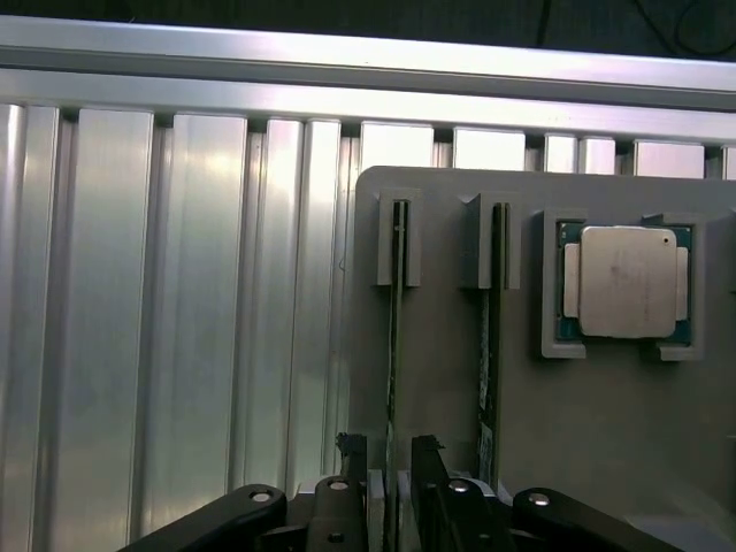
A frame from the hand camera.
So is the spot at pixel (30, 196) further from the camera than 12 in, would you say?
No
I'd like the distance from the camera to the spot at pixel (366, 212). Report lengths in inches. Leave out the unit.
7.3
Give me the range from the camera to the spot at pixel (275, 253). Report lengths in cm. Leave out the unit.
19.2
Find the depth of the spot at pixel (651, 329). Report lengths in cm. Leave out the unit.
17.2
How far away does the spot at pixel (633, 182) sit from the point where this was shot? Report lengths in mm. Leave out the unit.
189
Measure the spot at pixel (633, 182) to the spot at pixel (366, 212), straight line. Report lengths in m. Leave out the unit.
0.113
